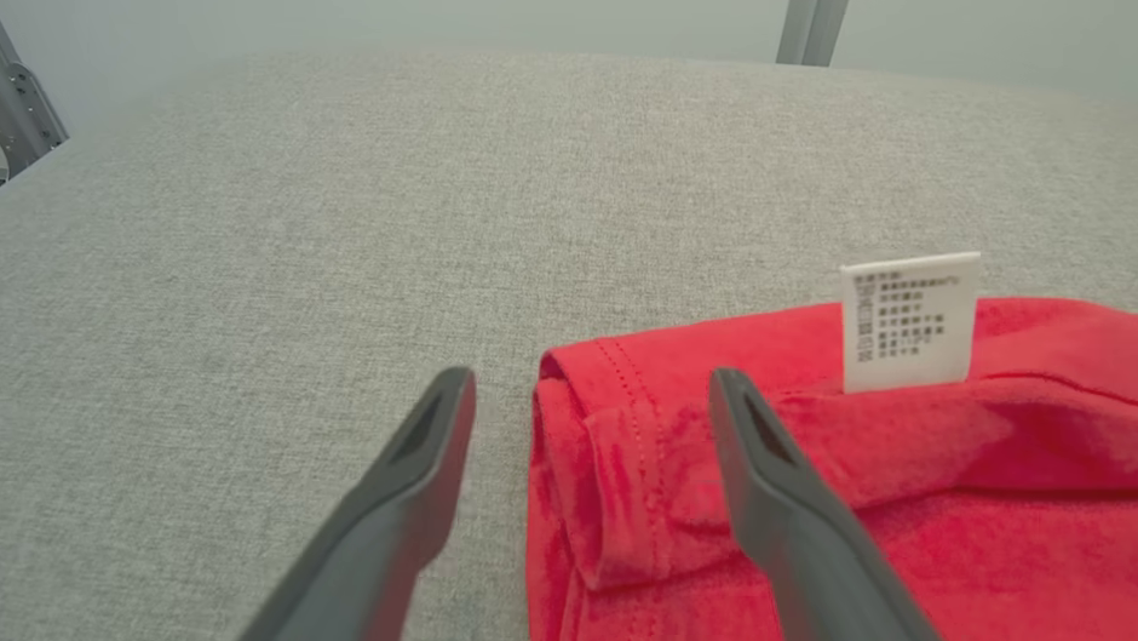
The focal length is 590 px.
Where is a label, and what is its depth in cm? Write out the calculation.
Pixel: (908, 320)
Edges: (844, 328), (975, 316)
Size in pixels = sqrt((975 - 844)^2 + (328 - 316)^2) = 132 px
Real size: about 2.7 cm
Depth = focal length * real size / size in pixels = 590 * 2.7 / 132 = 12.1 cm
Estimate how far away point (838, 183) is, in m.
0.264
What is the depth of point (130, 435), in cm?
17.0
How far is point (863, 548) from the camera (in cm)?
7.0
